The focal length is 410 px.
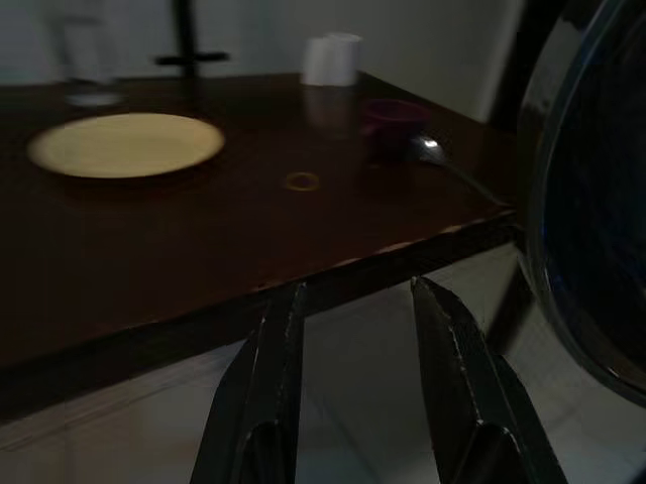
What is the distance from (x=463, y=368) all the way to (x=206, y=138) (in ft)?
1.57

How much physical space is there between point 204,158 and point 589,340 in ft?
1.33

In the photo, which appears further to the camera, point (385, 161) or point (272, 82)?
point (272, 82)

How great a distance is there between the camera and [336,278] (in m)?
0.33

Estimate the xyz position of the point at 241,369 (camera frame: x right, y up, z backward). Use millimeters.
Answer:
(-16, -24, -76)

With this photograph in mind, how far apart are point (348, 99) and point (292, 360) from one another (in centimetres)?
73.6

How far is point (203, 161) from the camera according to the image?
0.46 meters

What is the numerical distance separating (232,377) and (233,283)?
22.6 cm

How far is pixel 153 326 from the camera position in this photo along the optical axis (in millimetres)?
262

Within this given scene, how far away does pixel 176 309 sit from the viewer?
27.1cm

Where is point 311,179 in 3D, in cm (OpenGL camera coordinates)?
(-1.8, 6.8, -45.6)

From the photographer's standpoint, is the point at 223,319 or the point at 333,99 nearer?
the point at 223,319

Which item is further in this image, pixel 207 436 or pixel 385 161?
pixel 385 161

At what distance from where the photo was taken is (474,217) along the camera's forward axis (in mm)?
410

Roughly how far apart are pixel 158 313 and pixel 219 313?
0.04m

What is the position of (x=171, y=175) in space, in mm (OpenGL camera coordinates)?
(-163, 68, -428)

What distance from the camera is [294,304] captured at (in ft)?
0.30

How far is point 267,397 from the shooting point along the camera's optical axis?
70 millimetres

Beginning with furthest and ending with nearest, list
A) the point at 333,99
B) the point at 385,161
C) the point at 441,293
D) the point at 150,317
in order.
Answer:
the point at 333,99 > the point at 385,161 > the point at 150,317 > the point at 441,293

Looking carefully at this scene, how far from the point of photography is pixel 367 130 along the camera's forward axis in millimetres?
537

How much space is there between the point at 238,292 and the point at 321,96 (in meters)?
0.56

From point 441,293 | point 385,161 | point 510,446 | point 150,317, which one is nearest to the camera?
point 510,446

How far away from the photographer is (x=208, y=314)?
27.7cm
